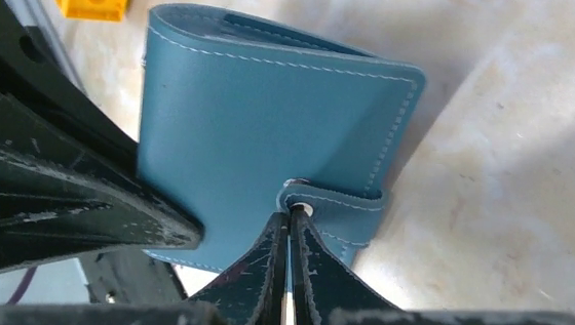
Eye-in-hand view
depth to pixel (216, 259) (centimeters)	16.7
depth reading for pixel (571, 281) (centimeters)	11.4
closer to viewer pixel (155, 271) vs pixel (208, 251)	pixel (208, 251)
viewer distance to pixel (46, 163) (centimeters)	12.6
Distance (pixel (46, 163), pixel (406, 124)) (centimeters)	10.3
